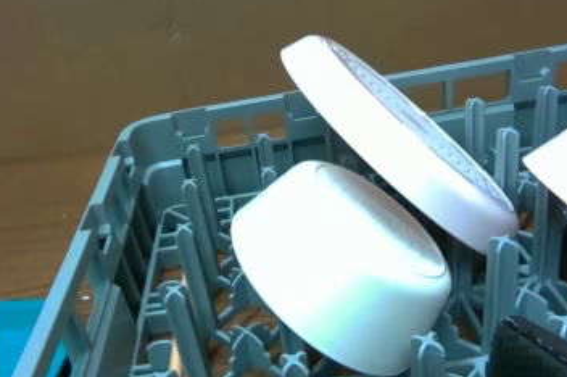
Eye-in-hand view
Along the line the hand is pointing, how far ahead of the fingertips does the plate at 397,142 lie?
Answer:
16.0 centimeters
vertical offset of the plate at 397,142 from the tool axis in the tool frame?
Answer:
Down by 3.0 centimeters
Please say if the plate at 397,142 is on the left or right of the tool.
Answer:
Right
